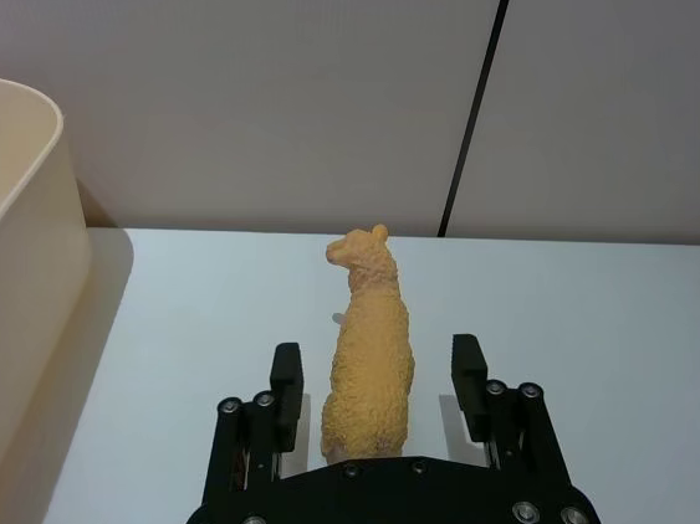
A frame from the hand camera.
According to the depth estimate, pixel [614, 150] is twenty-eight centimetres from the camera.
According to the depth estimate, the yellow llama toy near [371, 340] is seventeen centimetres from the camera.
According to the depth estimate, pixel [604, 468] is twenty-one centimetres from the camera.
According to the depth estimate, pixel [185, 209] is twenty-nine centimetres from the camera.
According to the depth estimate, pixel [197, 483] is nineteen centimetres from the camera.
